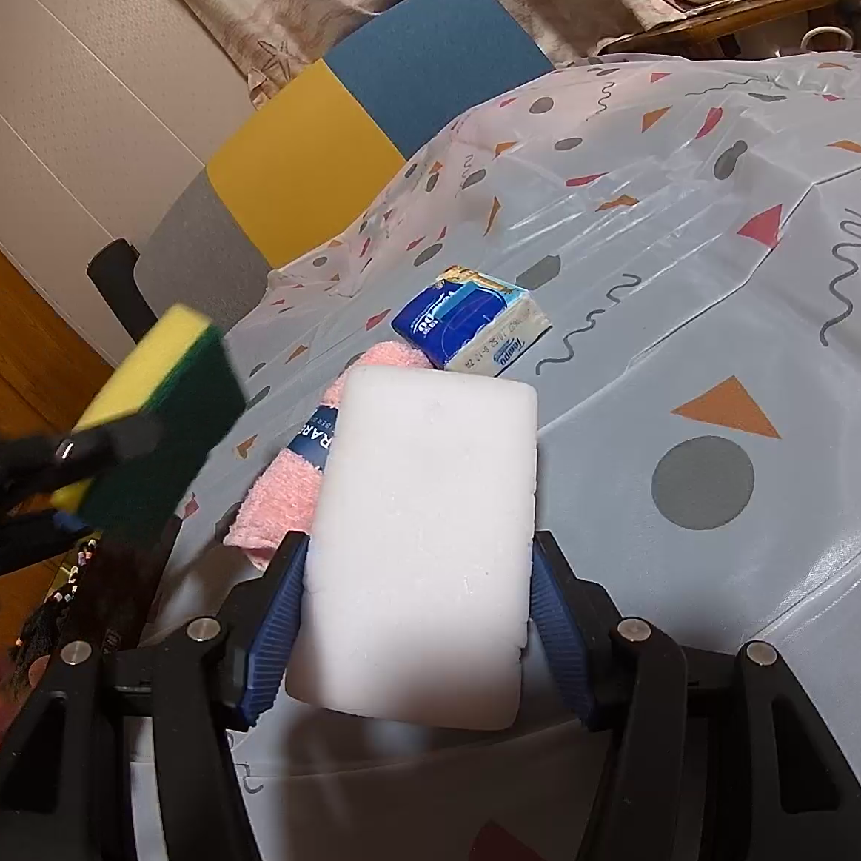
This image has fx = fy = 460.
(1) Switching sharp focus from the blue tissue pack to the white foam block seen at (422, 548), should the focus distance move nearer or farther?
A: nearer
B: farther
Solution: A
(2) Someone says the white foam block seen at (422, 548) is farther from the camera than the blue tissue pack. Are they right?
A: yes
B: no
Solution: B
